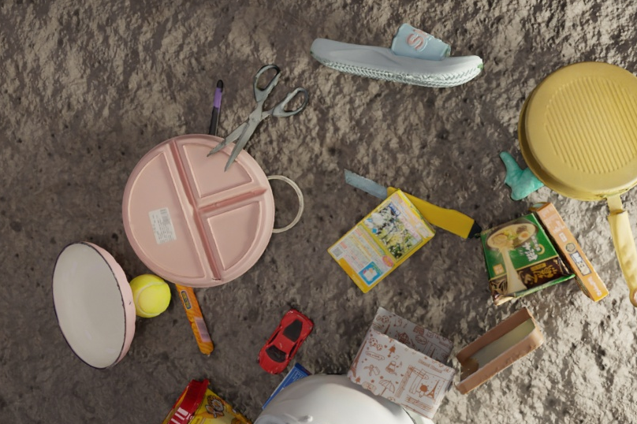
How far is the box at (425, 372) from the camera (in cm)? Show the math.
Edge pixels: (361, 342), (542, 344)
Actual size ≈ 25.1 cm
Size in pixels = sqrt((542 - 361)^2 + (344 - 342)^2) = 181 px
Focal length ≈ 720 px
Depth = focal length * actual size / size in pixels = 720 * 25.1 / 181 = 99.8 cm
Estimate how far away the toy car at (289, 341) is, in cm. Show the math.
Edge pixels: (304, 314), (265, 371)
Actual size ≈ 10.4 cm
Size in pixels = sqrt((304 - 265)^2 + (371 - 314)^2) = 69 px
Depth = focal length * actual size / size in pixels = 720 * 10.4 / 69 = 108.5 cm
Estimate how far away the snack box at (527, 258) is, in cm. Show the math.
Edge pixels: (494, 303), (572, 273)
Actual size ≈ 11.9 cm
Size in pixels = sqrt((572 - 494)^2 + (303 - 273)^2) = 84 px
Depth = focal length * actual size / size in pixels = 720 * 11.9 / 84 = 102.0 cm
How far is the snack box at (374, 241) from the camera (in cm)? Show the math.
Edge pixels: (346, 273), (418, 210)
Actual size ≈ 14.0 cm
Size in pixels = sqrt((418 - 346)^2 + (273 - 210)^2) = 96 px
Depth = focal length * actual size / size in pixels = 720 * 14.0 / 96 = 105.0 cm
